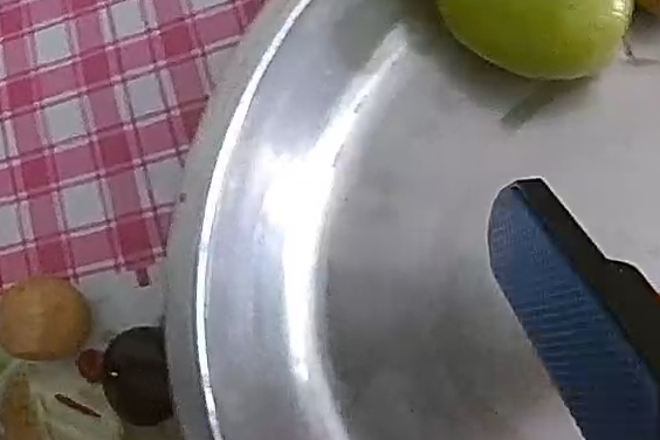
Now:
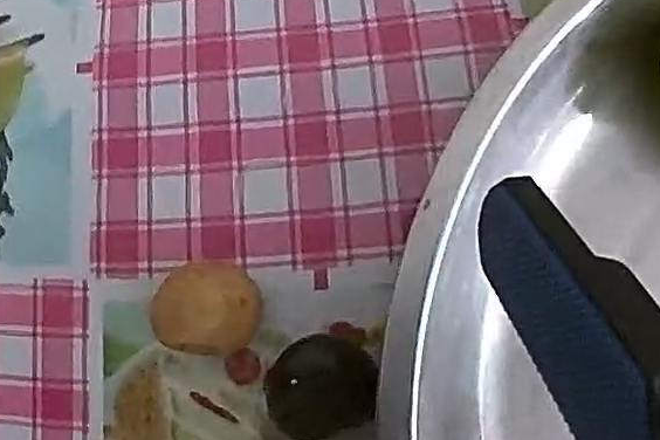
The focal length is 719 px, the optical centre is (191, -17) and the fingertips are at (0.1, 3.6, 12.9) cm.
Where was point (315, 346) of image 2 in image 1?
[132, 339]
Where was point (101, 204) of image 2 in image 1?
out of view
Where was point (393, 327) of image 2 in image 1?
[173, 312]
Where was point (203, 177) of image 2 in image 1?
[30, 202]
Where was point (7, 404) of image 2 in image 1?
out of view
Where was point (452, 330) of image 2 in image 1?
[244, 308]
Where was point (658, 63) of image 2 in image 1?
[435, 8]
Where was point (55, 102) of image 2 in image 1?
out of view
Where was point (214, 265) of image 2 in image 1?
[45, 280]
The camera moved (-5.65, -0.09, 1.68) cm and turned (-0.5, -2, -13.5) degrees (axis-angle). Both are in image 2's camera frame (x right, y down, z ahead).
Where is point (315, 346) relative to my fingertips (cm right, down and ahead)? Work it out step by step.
Match in image 1: (132, 339)
Lens distortion: too large to triangulate
Depth ≈ 14.3 cm
Right of the camera ≈ 2.7 cm
Down from the camera ≈ 8.0 cm
Offset = (right, down, depth) − fingertips = (2.7, 8.0, 14.3) − (0.1, 3.6, 12.9) = (2.6, 4.4, 1.4) cm
Would closing now pinch that exact spot? no
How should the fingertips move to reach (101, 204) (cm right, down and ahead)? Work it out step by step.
Match in image 1: out of view, so can't triangulate
Depth ≈ 18.6 cm
Right of the camera ≈ -2.4 cm
Down from the camera ≈ 5.9 cm
Offset = (right, down, depth) − fingertips = (-2.4, 5.9, 18.6) − (0.1, 3.6, 12.9) = (-2.5, 2.3, 5.7) cm
Would closing now pinch that exact spot? no
